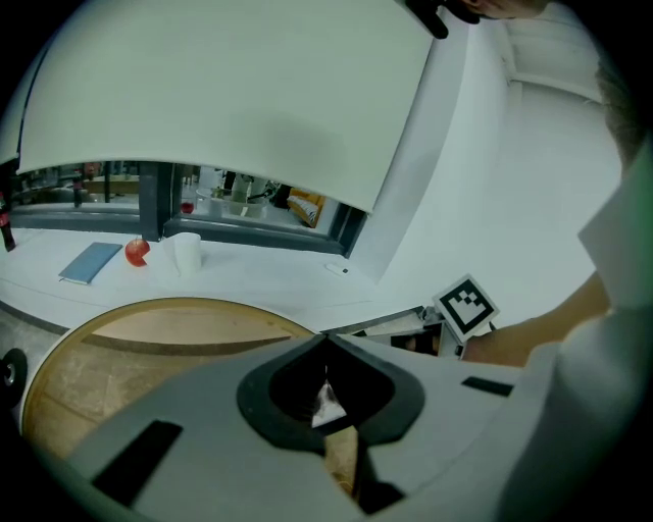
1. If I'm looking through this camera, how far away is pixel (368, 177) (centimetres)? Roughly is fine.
61
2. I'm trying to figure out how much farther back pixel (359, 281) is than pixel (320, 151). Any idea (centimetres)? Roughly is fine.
22
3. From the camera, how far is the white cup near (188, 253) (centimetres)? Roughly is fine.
35
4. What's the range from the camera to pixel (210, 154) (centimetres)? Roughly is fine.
33
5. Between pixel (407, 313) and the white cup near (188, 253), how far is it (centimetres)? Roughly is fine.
150
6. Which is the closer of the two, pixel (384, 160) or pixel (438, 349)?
pixel (438, 349)
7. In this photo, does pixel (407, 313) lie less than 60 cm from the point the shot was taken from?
No.
